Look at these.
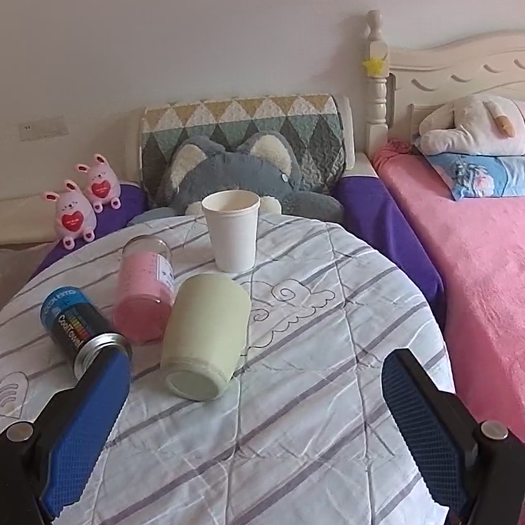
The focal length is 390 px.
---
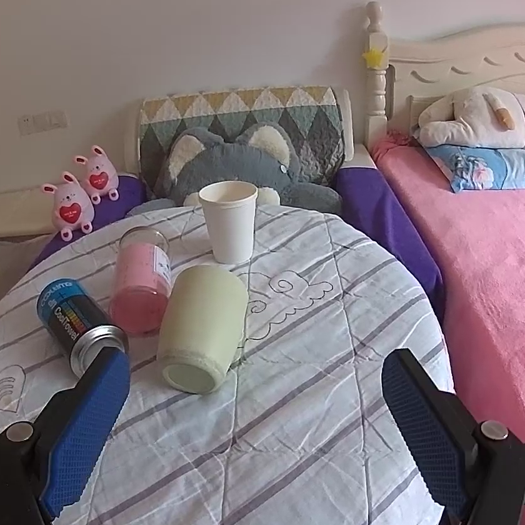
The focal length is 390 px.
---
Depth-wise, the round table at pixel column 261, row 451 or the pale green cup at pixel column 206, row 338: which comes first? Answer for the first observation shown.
That's the round table.
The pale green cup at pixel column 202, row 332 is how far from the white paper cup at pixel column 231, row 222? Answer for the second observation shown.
Just about 182 mm.
